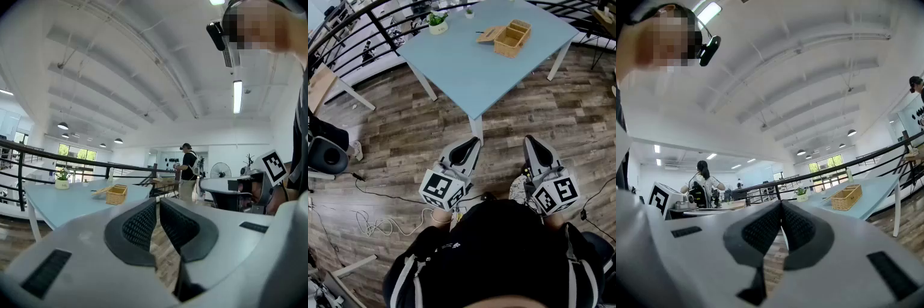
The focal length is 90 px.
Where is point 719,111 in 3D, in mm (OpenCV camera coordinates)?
(-1708, -1401, 2762)

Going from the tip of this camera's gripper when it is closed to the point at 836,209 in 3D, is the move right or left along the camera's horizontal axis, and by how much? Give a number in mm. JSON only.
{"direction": "right", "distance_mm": 432}

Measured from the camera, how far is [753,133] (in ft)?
13.501

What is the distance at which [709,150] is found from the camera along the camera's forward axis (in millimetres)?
2288

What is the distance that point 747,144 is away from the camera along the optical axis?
12.019 feet

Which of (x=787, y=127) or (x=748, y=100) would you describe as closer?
(x=748, y=100)

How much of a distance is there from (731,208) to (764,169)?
425.5cm

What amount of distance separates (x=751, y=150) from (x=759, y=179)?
7.608ft

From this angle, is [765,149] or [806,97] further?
[765,149]

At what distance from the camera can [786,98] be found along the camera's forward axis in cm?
307.9

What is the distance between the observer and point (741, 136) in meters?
3.470

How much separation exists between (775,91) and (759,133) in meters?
2.237

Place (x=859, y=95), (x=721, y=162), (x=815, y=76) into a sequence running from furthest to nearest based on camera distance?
(x=721, y=162)
(x=859, y=95)
(x=815, y=76)

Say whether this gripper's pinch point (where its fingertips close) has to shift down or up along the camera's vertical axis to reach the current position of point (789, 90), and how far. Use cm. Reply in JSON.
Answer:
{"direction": "up", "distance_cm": 211.0}

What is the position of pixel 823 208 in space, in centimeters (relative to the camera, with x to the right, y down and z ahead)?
(40.1, 42.3, 55.7)

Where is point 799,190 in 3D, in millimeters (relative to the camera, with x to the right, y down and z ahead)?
(317, 407, 911)

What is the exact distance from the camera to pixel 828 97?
3091 millimetres

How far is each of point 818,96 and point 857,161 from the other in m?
3.272

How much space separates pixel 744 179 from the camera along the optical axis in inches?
215.94

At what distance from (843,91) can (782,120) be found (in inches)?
123.18

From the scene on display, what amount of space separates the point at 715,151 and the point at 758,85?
7.309 feet

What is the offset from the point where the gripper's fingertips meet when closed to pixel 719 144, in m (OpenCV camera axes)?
(-1.530, -0.348, 2.484)

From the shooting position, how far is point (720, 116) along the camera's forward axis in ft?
9.247

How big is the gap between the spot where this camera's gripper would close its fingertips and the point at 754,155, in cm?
375.4

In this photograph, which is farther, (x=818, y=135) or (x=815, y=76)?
(x=818, y=135)

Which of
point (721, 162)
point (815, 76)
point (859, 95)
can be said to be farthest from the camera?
point (721, 162)

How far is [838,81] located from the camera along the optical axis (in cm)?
224.3
